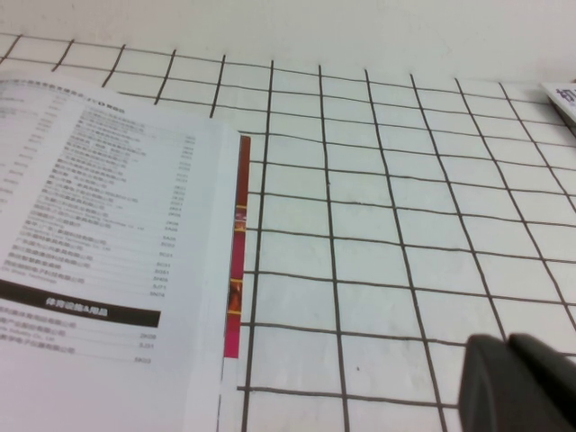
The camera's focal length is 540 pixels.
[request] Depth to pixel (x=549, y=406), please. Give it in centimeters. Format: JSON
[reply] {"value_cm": 8.6}
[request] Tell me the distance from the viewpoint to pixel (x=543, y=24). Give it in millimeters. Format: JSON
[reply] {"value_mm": 543}
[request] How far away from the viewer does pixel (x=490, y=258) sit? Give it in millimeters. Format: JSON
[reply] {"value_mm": 378}
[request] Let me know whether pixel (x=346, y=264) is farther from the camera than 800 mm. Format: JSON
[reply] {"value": false}
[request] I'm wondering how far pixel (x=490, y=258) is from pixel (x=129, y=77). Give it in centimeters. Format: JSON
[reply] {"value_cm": 34.5}
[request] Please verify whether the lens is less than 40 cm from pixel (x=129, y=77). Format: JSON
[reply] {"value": false}
